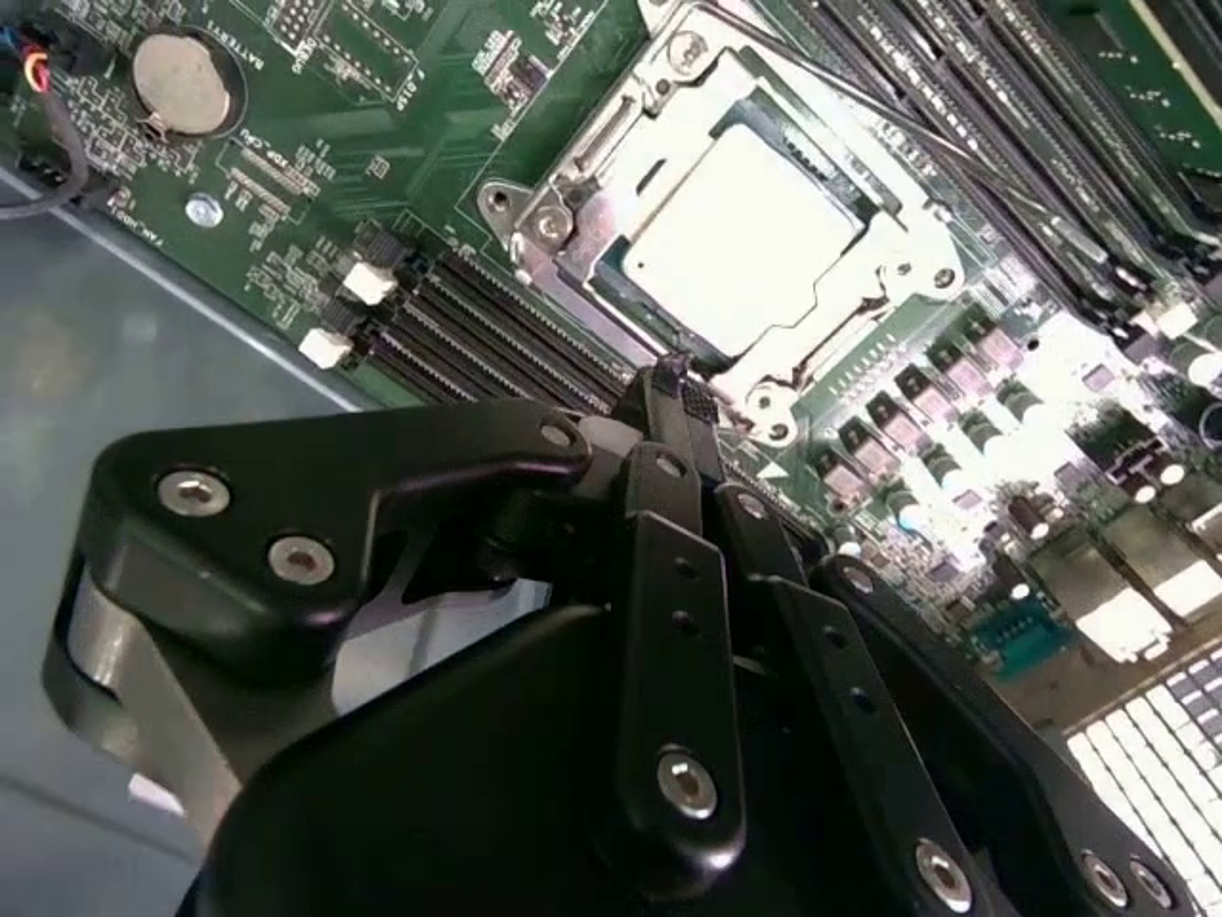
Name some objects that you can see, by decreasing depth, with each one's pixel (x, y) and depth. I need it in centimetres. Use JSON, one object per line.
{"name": "black memory slot", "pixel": [388, 356], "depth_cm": 19.0}
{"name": "black memory slot", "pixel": [409, 329], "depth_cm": 18.7}
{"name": "black memory slot", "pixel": [468, 283], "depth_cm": 18.3}
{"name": "black memory slot", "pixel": [432, 300], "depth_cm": 18.3}
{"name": "black memory slot", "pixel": [1041, 256], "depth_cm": 17.9}
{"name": "black memory slot", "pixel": [1127, 203], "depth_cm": 17.2}
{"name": "green motherboard", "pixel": [352, 125], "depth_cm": 16.8}
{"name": "black memory slot", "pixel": [999, 142], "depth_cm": 16.6}
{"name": "black memory slot", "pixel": [1102, 140], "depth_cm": 16.5}

